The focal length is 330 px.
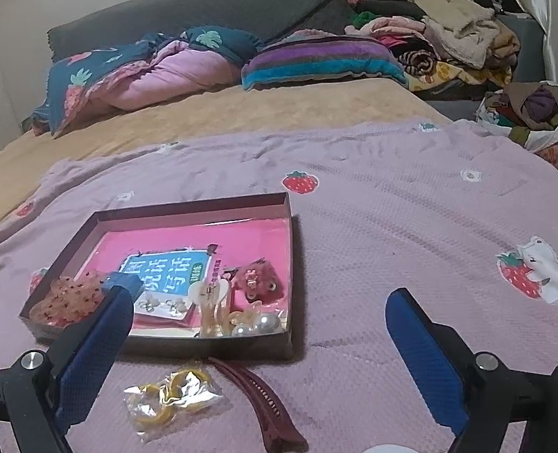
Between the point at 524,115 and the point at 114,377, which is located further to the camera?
the point at 524,115

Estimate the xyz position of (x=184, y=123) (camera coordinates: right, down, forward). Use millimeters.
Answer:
(-280, -303, 920)

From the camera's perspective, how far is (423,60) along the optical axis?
4.443 ft

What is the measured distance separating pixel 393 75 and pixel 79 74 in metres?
1.305

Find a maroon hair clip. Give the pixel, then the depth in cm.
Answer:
(263, 403), 22.4 cm

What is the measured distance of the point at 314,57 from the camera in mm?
1105

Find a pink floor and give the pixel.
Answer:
(295, 236)

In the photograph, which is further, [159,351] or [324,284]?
[324,284]

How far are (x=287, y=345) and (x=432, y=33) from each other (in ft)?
5.578

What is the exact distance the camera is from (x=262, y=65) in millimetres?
1150

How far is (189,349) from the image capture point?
26.7 centimetres

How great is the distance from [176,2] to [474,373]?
7.441 feet

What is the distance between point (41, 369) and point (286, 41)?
1.359m

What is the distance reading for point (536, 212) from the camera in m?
0.347

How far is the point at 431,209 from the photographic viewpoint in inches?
15.97

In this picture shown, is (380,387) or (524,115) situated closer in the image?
(380,387)

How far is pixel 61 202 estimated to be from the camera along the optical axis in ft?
1.835

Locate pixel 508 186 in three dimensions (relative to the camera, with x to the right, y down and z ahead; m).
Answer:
(0.348, -0.053, 0.409)

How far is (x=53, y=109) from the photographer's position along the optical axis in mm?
1164
